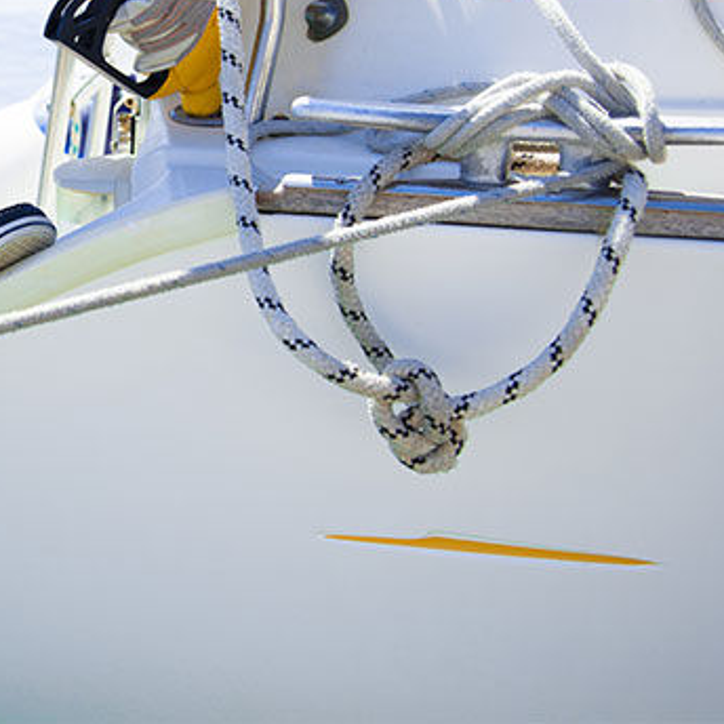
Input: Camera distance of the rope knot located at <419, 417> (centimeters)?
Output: 224.1 cm
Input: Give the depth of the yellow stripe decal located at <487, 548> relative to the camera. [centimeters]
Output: 242.8 cm
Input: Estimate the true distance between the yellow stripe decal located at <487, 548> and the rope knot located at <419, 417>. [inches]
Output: 10.9 in
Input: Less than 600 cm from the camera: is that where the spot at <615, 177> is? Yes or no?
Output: Yes
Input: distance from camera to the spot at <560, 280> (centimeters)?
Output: 230.4 cm
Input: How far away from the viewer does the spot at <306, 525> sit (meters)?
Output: 2.468 m
